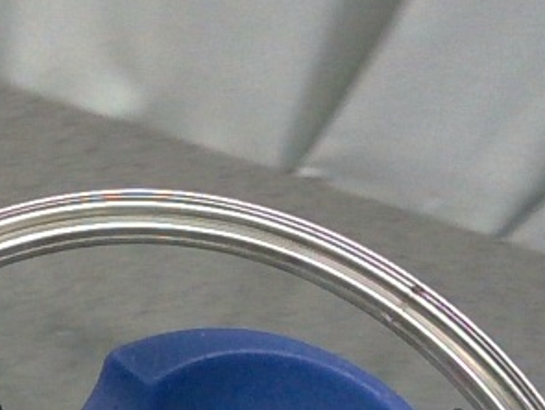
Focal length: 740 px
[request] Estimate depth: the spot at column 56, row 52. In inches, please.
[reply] 15.4 inches
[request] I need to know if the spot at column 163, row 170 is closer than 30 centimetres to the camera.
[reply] no
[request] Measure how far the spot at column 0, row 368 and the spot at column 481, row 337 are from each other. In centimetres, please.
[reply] 20.6 centimetres
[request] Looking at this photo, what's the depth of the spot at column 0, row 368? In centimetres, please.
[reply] 28.4 centimetres
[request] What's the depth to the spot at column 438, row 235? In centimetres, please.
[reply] 42.4 centimetres
